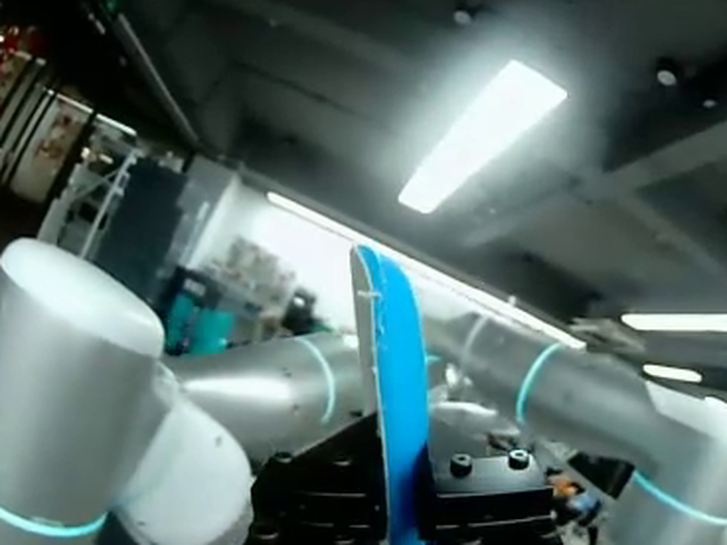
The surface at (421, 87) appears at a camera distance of 2.9 m.
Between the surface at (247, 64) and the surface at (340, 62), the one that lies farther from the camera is the surface at (247, 64).
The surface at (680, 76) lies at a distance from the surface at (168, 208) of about 2.6 m.
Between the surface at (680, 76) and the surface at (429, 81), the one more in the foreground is the surface at (680, 76).
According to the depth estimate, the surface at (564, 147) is 2.6 m from the camera.
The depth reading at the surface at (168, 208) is 1.6 m.
